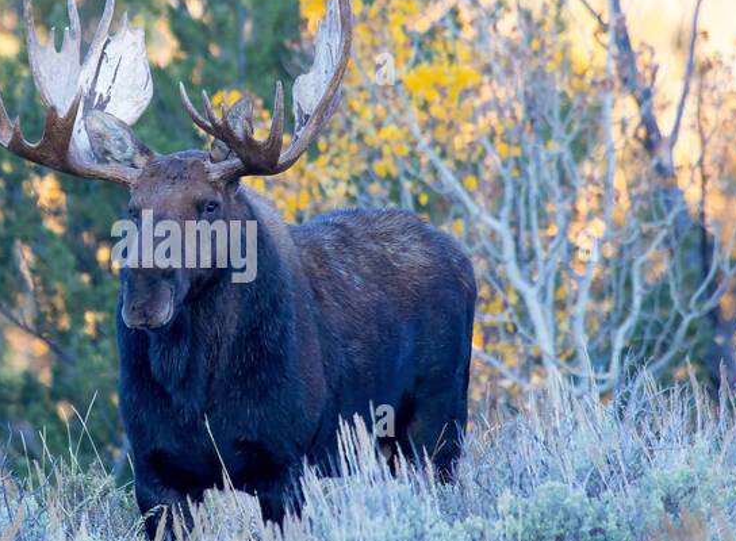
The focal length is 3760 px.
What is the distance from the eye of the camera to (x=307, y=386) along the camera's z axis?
14.0 m

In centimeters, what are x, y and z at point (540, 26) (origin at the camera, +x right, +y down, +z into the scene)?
(102, -145, 2244)

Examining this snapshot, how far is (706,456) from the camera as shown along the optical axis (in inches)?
484

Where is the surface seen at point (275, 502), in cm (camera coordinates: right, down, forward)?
(-34, 85, 1373)

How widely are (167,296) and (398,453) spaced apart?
2.59 m

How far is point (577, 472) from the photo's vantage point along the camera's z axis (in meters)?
13.0

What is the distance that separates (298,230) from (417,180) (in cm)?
898

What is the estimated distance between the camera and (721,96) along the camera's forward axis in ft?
75.1

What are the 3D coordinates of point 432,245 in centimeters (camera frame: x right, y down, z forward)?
(29, -11, 1672)

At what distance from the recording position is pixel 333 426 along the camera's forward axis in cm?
1460

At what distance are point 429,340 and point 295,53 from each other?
31.9 ft

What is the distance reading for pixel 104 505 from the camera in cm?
1479

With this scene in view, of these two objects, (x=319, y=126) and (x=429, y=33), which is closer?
(x=319, y=126)

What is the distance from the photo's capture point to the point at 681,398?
606 inches

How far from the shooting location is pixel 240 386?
45.2 ft

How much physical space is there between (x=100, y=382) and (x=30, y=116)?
2.56m

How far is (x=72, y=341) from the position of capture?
27.2m

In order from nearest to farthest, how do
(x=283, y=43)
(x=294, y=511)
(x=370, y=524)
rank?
(x=370, y=524) < (x=294, y=511) < (x=283, y=43)

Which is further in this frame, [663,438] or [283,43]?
[283,43]

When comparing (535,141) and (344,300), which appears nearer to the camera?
(344,300)

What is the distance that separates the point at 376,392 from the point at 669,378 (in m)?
10.1

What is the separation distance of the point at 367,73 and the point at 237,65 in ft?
15.4

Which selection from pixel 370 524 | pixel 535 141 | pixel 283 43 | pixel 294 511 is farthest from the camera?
pixel 283 43
